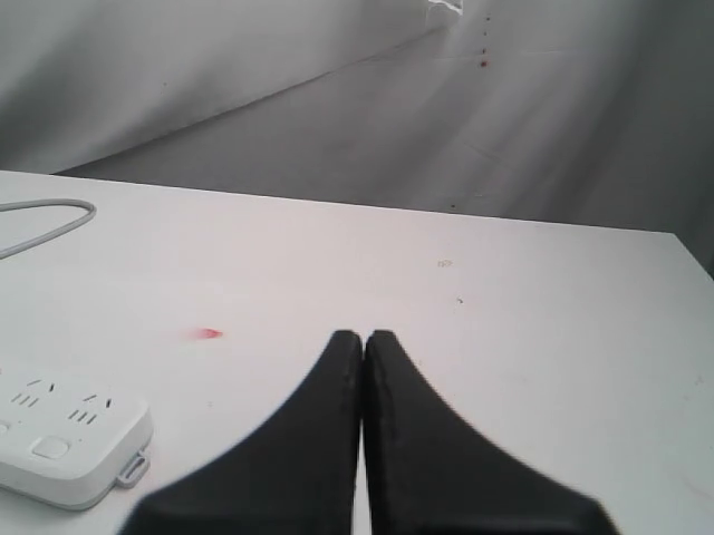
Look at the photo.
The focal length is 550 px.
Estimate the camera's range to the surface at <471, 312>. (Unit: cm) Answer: about 49.4 centimetres
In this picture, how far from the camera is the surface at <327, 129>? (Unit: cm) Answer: about 91.3 centimetres
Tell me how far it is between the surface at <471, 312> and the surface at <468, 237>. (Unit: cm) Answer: about 15.0 centimetres
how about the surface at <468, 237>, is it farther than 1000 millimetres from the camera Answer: no
